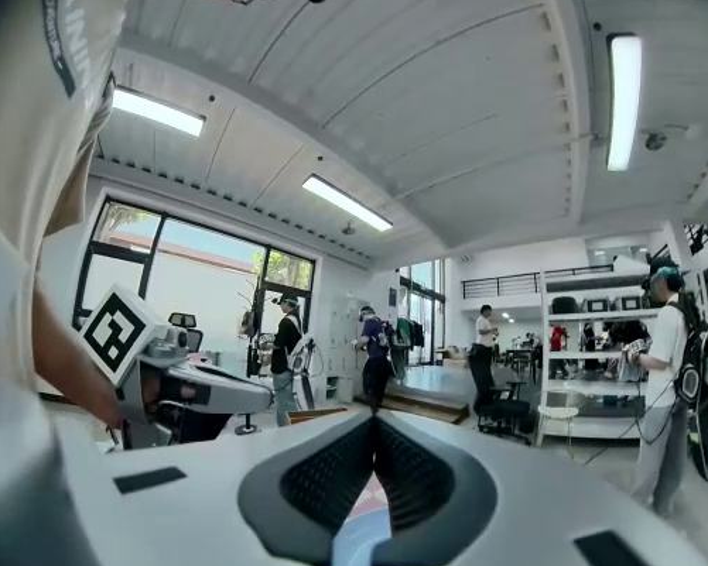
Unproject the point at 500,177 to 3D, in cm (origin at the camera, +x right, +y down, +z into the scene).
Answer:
(155.2, -120.1, 190.0)

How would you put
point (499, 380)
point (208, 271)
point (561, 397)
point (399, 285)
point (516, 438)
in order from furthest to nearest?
1. point (399, 285)
2. point (208, 271)
3. point (499, 380)
4. point (516, 438)
5. point (561, 397)

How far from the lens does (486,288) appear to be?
4.87m

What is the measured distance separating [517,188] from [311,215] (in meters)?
2.78

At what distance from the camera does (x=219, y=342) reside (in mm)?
2897

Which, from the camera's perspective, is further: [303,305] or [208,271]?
[303,305]

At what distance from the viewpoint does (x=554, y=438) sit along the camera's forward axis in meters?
1.38

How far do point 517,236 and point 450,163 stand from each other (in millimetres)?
1637

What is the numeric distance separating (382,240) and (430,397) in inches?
111.04

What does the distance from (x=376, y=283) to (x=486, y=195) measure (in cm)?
301.4

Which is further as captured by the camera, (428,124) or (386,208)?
(386,208)

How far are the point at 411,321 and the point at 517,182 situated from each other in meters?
3.90

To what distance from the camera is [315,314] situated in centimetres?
370.0

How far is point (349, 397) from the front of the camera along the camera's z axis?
3.16 metres

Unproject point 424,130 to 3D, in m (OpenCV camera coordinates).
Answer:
(0.576, -1.349, 1.610)

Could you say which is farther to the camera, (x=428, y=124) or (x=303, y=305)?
(x=303, y=305)

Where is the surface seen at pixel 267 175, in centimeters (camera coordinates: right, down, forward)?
(-102.2, -126.7, 235.4)

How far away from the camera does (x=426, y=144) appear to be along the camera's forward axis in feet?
5.76

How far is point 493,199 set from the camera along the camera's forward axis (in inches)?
88.98

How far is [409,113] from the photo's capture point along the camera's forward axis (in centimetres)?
148.3

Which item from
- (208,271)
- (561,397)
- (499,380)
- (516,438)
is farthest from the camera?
(208,271)

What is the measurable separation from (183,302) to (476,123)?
3.94m

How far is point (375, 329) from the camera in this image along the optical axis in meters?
2.58
